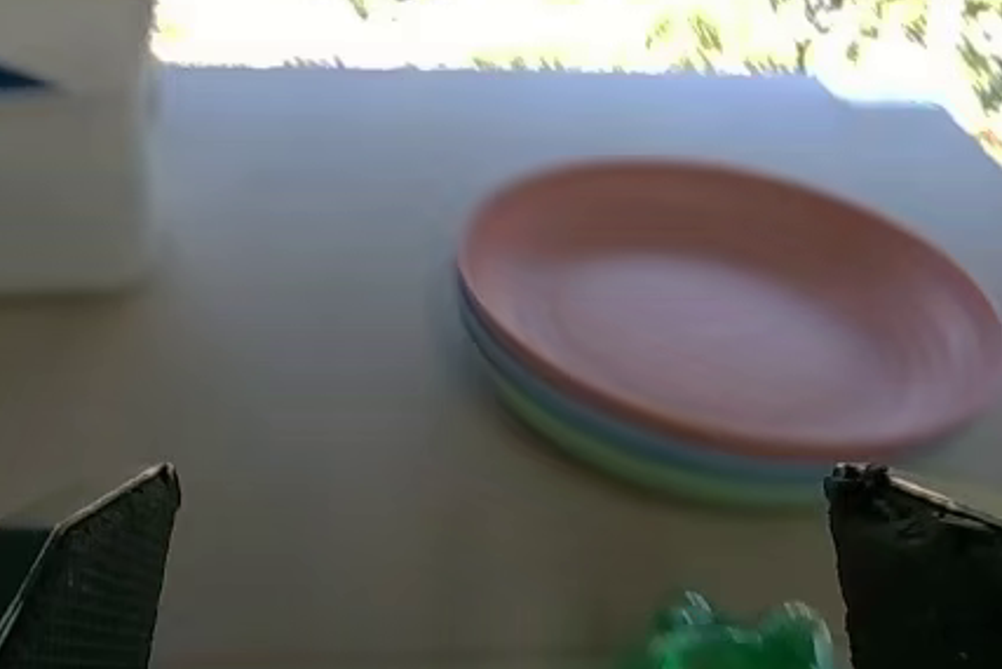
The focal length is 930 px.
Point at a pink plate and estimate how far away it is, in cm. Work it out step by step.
Pixel: (735, 311)
Endpoints: (466, 243), (999, 376)
Size in the image = sqrt((999 - 466)^2 + (376 - 243)^2) = 549 px
Actual size: about 20.3 cm
Depth = focal length * actual size / size in the image = 930 * 20.3 / 549 = 34.4 cm
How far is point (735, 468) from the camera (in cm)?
29.4
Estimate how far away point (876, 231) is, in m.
0.40
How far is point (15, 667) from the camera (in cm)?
6.4
